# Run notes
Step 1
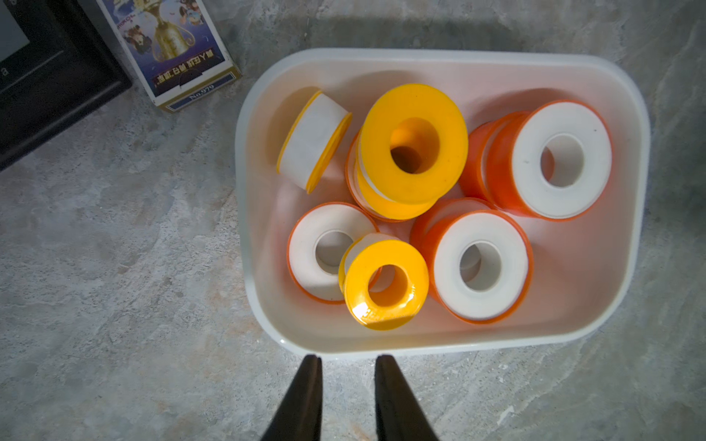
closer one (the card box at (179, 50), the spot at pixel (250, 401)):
The card box at (179, 50).
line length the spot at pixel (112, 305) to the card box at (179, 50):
0.19 m.
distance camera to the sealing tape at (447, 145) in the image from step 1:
0.15 m.
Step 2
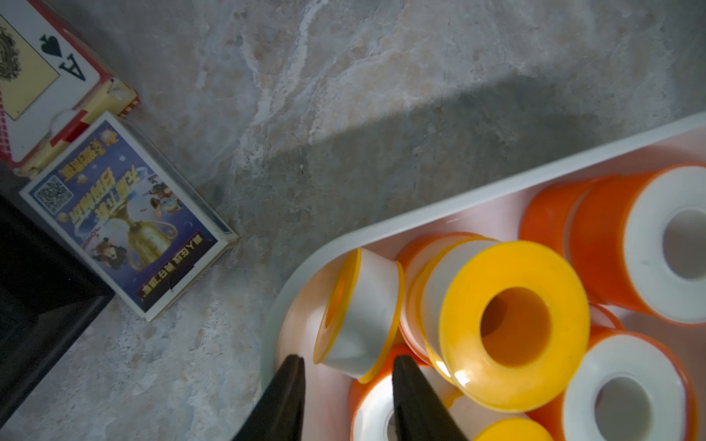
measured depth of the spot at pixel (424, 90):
0.16 m.
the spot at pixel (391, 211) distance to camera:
0.16 m.
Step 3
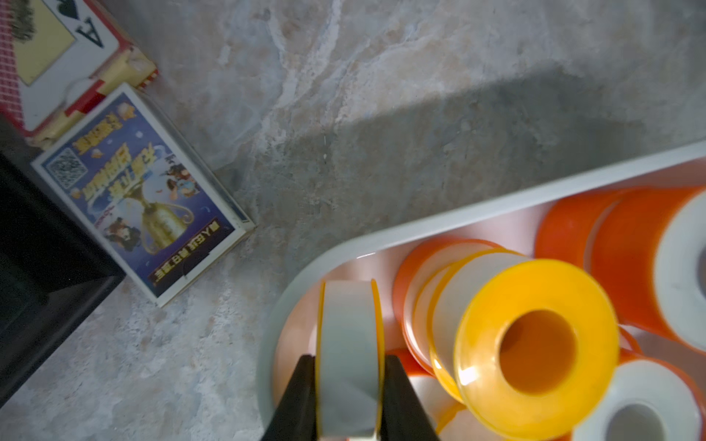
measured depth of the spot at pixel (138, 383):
0.15 m.
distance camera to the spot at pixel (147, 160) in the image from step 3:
0.13 m.
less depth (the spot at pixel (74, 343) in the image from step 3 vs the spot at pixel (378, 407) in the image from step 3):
The spot at pixel (378, 407) in the image from step 3.
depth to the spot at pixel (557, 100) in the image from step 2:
0.16 m.
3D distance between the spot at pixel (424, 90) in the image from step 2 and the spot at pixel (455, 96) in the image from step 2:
0.02 m.
